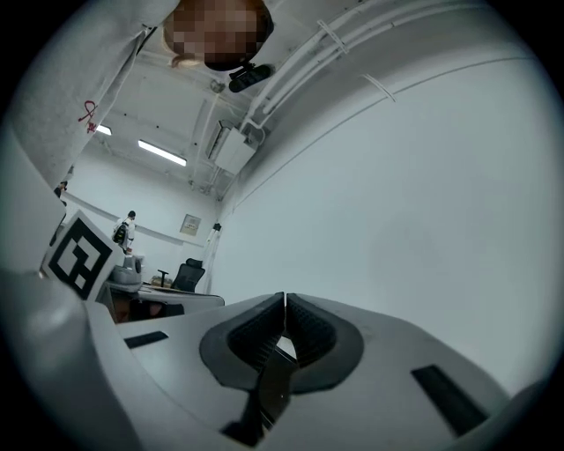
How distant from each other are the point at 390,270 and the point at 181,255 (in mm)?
4338

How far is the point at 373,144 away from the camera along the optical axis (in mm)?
601

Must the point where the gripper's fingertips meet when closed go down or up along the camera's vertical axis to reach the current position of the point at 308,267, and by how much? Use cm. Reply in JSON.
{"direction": "down", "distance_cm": 17.6}

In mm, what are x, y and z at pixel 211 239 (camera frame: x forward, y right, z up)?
(2762, -1619, -303)

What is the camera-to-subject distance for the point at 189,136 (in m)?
2.301

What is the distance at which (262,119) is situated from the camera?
61.36 inches

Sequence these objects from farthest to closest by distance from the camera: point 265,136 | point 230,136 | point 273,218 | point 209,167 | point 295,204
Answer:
point 209,167, point 265,136, point 230,136, point 273,218, point 295,204

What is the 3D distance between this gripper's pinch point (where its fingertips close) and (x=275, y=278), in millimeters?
848

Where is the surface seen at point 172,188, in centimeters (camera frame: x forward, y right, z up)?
(327.1, -340.0, 114.2)

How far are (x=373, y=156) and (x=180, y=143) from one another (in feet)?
12.649

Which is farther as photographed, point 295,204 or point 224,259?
point 224,259

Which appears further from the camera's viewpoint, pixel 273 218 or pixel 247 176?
pixel 247 176

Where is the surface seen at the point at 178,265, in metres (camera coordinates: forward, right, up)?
(3.048, -2.934, -1.109)

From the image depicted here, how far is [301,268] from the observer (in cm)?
74.4

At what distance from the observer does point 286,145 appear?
149.0 centimetres

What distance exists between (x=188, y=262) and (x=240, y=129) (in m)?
2.556

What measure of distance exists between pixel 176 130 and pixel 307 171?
3327mm

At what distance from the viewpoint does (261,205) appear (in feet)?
4.874

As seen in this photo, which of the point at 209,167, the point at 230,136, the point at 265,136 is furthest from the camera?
the point at 209,167

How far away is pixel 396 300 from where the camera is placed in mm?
348

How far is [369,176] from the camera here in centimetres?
58.1

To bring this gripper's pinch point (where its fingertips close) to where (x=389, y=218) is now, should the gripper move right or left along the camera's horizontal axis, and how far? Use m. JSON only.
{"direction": "right", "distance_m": 0.435}

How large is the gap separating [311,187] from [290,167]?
461 mm

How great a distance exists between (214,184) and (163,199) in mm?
1635

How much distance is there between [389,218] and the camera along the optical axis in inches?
18.21

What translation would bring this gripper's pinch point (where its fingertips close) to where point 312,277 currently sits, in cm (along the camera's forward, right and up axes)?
(56.0, 15.4, -22.2)

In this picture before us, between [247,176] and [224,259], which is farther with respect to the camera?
[247,176]
